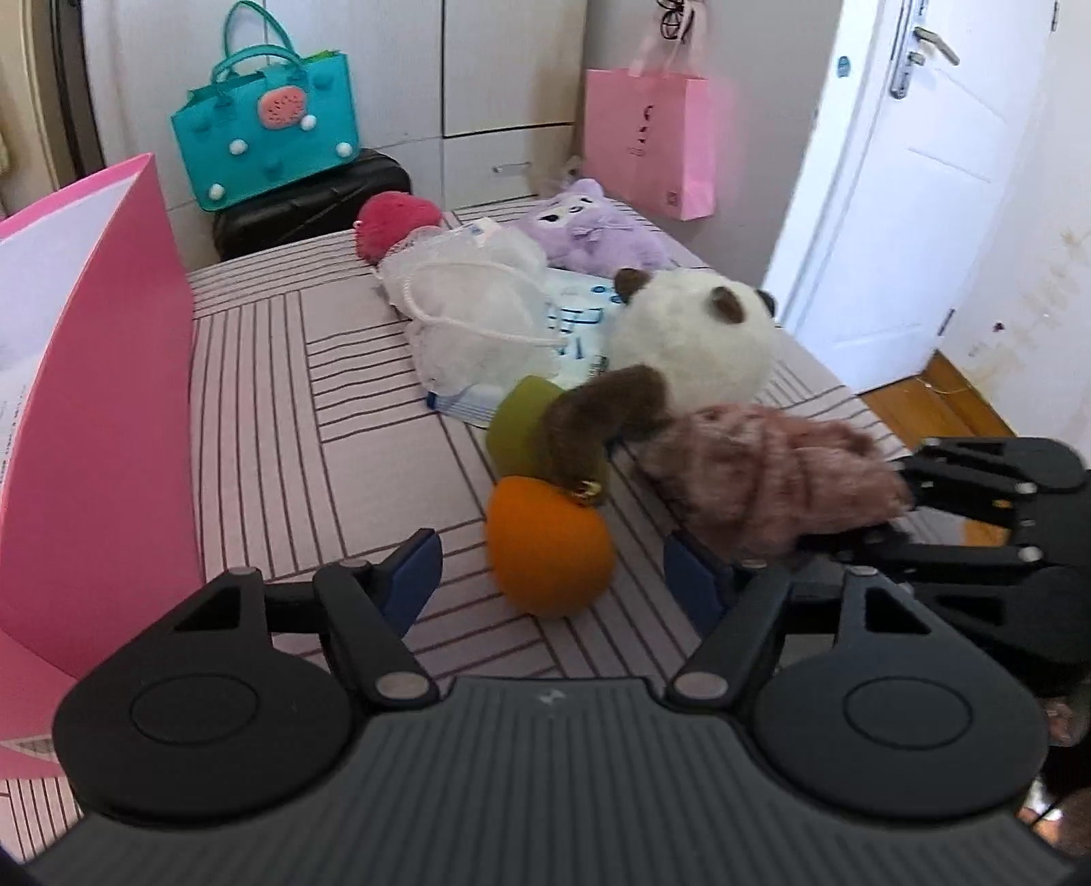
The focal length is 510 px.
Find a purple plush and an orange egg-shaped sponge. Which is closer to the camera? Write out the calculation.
Purple plush: at (585, 235), depth ≈ 29.5 cm
Orange egg-shaped sponge: at (551, 548), depth ≈ 15.0 cm
Comparison: 15.0 < 29.5
Closer: orange egg-shaped sponge
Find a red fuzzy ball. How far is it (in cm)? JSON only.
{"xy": [388, 217], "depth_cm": 29.8}
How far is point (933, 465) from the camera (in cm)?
16.4
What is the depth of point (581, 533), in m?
0.154
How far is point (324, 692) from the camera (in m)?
0.055
